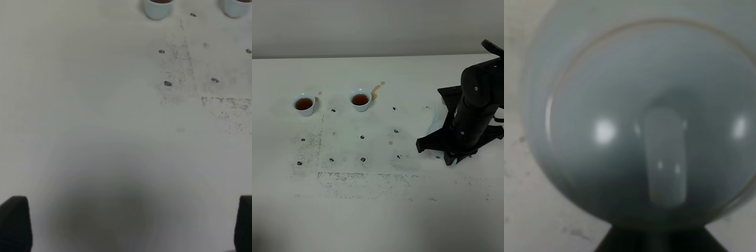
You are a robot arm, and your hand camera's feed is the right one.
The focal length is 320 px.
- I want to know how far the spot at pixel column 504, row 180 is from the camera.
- Around 7.2 in.
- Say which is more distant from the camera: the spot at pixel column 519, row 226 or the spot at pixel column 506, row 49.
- The spot at pixel column 519, row 226.
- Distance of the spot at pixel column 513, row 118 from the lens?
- Around 6.7 in.
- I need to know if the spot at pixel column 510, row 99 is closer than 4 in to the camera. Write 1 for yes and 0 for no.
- 0
